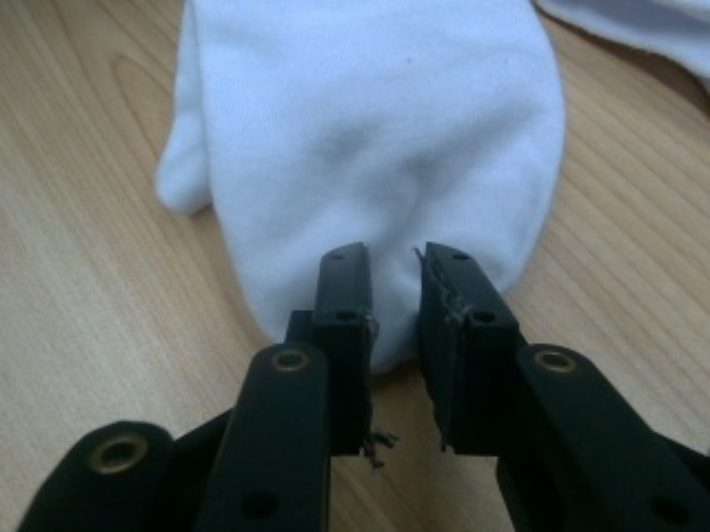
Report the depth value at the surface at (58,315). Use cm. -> 11.2 centimetres
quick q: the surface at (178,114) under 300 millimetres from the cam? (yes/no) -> Yes
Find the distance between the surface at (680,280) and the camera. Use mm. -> 122 millimetres
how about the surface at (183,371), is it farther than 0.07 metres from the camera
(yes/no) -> Yes
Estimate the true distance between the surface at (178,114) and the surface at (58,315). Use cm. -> 5.6 centimetres
